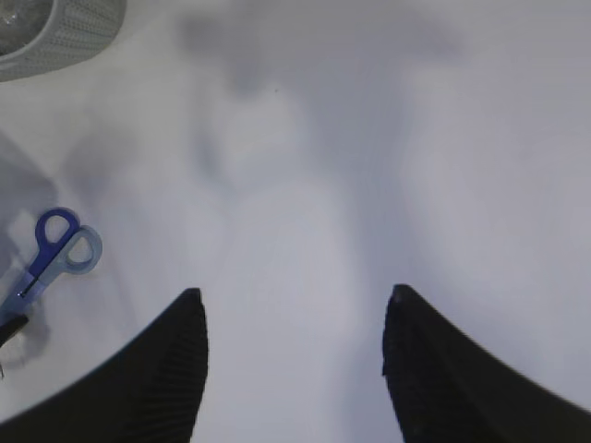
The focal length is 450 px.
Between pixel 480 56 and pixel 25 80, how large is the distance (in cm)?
30.5

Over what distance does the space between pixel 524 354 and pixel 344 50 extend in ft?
0.788

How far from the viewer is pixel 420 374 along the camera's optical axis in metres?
0.092

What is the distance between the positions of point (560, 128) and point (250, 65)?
0.669 ft

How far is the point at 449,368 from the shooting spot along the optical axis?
7.9 centimetres

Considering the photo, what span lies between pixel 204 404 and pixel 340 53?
0.271 meters

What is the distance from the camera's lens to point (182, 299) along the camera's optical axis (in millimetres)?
110

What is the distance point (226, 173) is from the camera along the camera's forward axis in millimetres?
314

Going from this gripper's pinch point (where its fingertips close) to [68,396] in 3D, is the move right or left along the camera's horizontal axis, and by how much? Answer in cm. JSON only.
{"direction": "left", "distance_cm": 3.5}

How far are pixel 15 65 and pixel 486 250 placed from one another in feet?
0.986

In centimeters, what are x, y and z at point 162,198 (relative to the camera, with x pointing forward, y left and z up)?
(32.1, 9.5, 0.4)

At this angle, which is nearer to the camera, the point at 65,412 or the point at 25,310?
the point at 65,412

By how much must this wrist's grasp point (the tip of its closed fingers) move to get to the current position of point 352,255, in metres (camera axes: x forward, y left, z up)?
(0.194, -0.039, -0.010)

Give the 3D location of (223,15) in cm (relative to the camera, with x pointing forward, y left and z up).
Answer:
(29.8, 4.8, 12.4)

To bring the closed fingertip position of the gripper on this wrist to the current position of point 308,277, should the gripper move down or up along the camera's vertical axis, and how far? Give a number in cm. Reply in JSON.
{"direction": "down", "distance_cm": 2.6}

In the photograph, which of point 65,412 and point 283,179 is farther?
point 283,179

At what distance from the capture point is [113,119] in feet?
1.035

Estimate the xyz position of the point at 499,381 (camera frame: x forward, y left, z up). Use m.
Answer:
(0.075, -0.033, -0.029)

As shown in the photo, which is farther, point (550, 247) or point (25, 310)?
point (25, 310)

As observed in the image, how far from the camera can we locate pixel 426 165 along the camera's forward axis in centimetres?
30.2

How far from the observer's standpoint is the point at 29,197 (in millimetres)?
330

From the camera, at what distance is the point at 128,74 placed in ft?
1.015

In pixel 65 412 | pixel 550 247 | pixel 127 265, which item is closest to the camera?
pixel 65 412

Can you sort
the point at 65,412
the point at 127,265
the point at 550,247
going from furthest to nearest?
the point at 127,265 → the point at 550,247 → the point at 65,412

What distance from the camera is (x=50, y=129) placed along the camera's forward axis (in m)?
0.320

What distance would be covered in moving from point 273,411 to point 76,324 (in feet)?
0.529

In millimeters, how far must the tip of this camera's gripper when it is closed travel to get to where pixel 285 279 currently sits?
203
